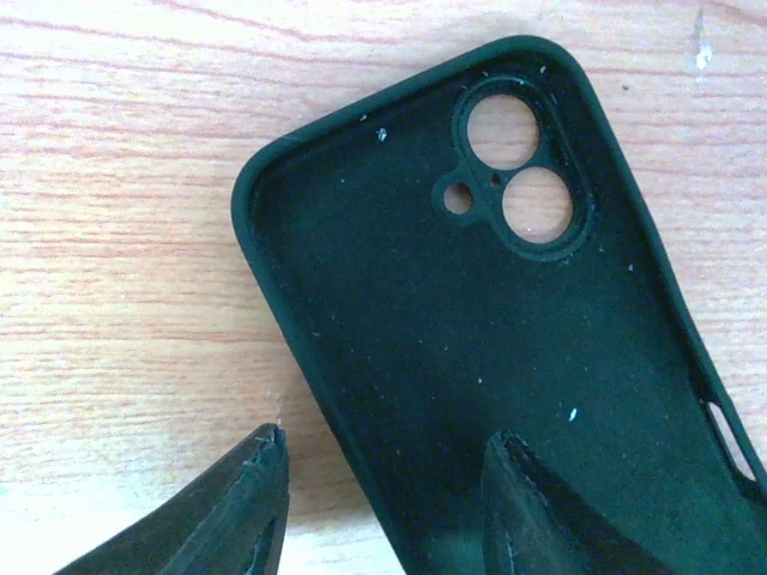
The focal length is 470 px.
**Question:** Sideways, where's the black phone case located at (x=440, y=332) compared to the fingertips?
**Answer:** right by 1.0 centimeters

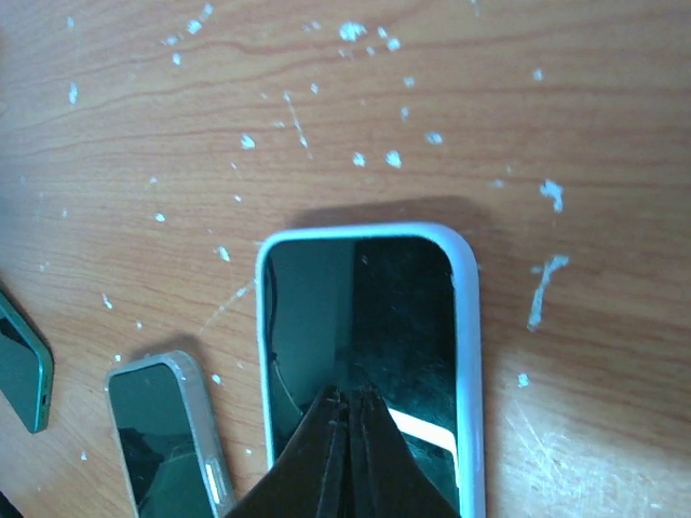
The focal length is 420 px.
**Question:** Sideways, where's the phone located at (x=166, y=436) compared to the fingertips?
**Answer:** left by 8.3 centimeters

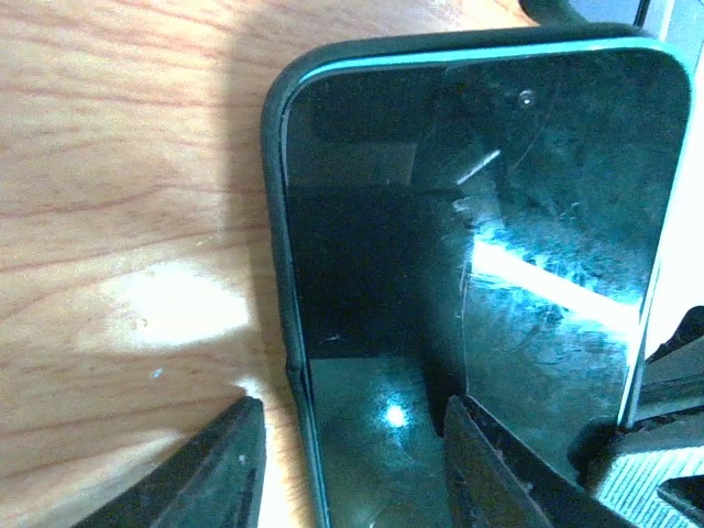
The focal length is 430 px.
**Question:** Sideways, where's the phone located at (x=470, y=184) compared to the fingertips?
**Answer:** right by 2.1 centimeters

